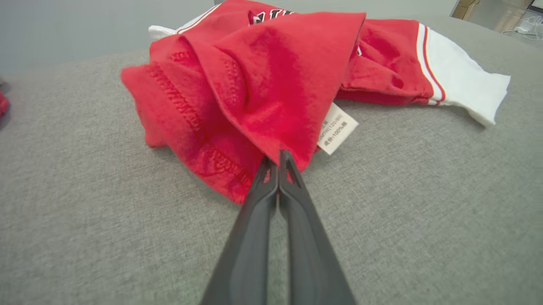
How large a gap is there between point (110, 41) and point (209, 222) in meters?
0.59

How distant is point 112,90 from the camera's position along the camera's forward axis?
0.19 meters

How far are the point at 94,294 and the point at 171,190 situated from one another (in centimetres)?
5.8

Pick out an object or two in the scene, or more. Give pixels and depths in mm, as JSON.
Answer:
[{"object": "garment", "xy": [271, 84], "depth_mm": 113}]

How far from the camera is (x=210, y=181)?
108 millimetres

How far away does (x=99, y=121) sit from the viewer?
0.528ft

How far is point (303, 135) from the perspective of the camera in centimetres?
11.3

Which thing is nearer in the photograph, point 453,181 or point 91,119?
point 453,181

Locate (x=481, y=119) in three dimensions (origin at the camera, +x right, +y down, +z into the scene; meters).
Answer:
(0.180, -0.023, 0.169)

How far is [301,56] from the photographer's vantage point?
0.11 meters

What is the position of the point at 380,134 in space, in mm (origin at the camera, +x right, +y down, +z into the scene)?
(85, -10, 160)

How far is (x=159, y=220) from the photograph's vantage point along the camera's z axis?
113 millimetres

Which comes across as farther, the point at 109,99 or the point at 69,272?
the point at 109,99

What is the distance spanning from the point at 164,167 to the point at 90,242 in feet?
0.18

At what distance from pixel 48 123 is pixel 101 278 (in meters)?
0.14

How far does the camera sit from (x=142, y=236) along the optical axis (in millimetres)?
107

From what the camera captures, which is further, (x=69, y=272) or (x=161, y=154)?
(x=161, y=154)

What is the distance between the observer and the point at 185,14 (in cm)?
51.2
